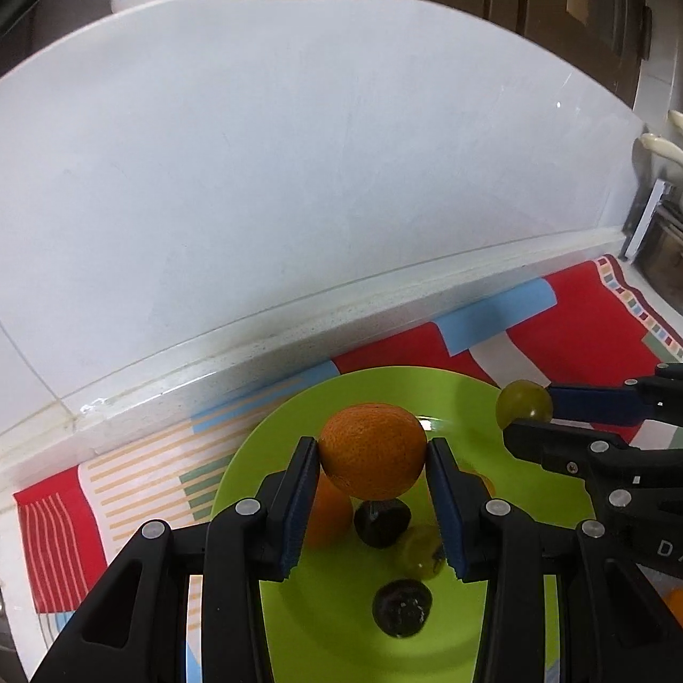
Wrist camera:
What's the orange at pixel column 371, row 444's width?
approximately 0.04 m

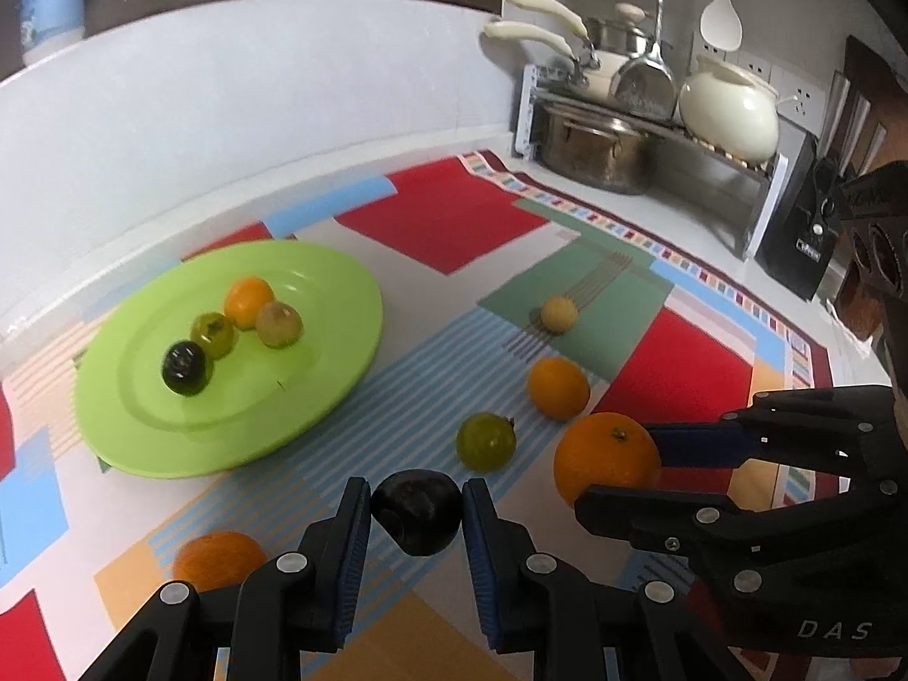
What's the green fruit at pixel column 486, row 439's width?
approximately 0.03 m

